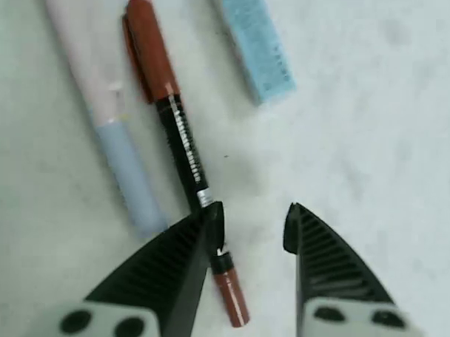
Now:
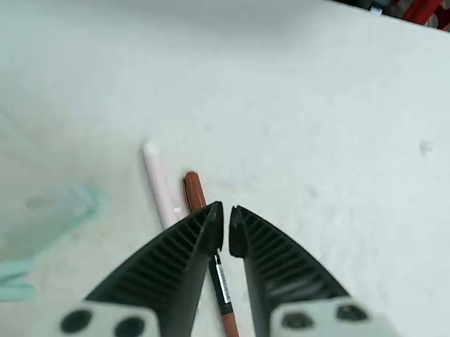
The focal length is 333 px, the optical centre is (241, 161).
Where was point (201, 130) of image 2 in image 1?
out of view
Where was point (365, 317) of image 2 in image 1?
on the gripper
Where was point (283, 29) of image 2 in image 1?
out of view
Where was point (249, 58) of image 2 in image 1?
out of view
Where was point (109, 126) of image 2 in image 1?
out of view
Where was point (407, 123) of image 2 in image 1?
out of view
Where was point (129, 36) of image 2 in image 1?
out of view
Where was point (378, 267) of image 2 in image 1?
out of view
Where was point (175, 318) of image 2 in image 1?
on the gripper
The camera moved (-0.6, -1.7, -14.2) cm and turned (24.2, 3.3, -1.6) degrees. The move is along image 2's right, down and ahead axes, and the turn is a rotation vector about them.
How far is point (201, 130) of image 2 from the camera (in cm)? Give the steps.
In image 1: out of view, so can't triangulate
Depth ≈ 33.0 cm
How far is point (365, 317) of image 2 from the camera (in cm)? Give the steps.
In image 1: it moves with the camera, so can't triangulate
Depth ≈ 7.6 cm
